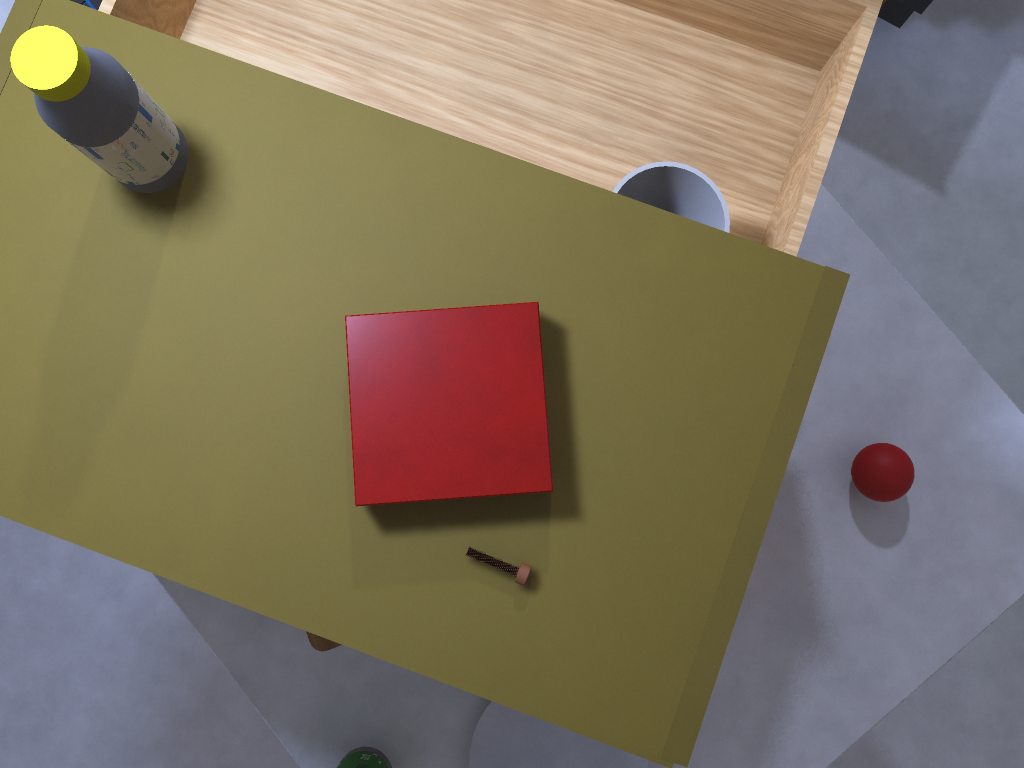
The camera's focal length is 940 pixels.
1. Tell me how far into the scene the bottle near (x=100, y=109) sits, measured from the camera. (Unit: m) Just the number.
0.447
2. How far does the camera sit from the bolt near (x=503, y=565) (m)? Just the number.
0.507
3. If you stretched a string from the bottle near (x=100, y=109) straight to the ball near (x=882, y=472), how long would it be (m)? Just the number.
0.724
